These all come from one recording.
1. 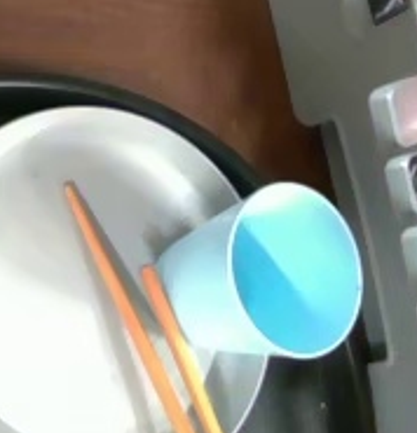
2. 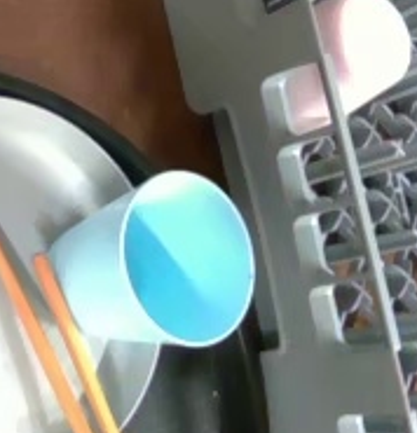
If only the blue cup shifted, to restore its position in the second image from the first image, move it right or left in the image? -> left
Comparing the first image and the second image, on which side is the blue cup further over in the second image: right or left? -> left
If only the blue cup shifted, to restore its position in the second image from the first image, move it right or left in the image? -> left
